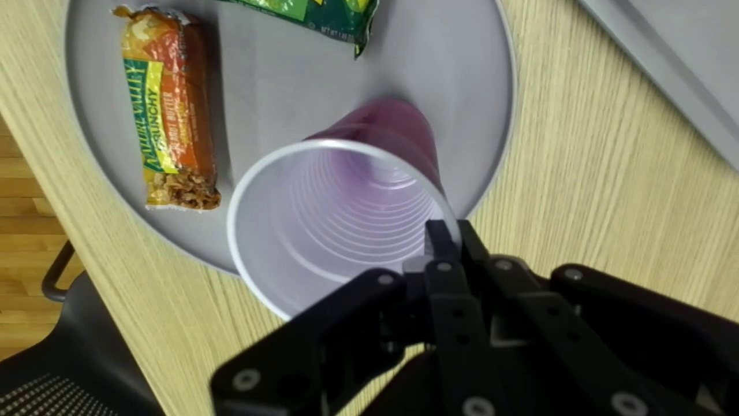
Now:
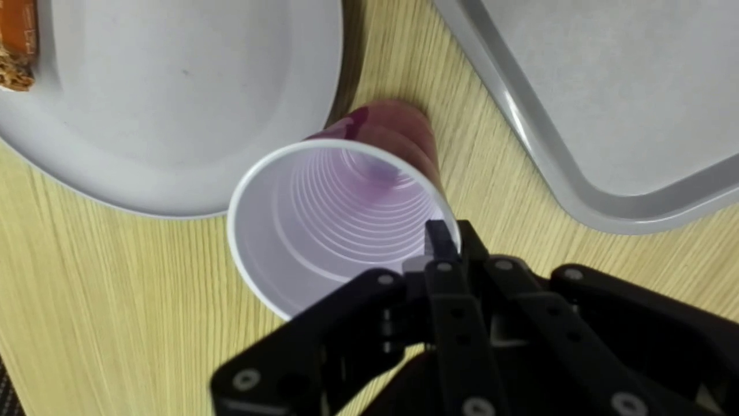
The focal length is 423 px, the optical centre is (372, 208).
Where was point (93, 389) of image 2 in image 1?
out of view
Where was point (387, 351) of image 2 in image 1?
on the gripper
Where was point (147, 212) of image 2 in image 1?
hidden
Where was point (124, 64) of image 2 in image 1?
hidden
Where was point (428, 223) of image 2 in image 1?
on the gripper
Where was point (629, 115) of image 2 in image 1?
out of view
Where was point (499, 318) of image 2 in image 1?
on the gripper
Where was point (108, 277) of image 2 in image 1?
hidden
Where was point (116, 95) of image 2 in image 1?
hidden
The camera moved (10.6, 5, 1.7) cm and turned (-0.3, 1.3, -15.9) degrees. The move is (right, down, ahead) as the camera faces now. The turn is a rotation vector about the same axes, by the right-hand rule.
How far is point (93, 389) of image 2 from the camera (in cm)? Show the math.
Same point in image 1: out of view, so can't triangulate
Estimated depth ≈ 45.1 cm
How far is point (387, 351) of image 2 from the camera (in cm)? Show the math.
Same point in image 1: it moves with the camera, so can't triangulate
Estimated depth ≈ 12.5 cm
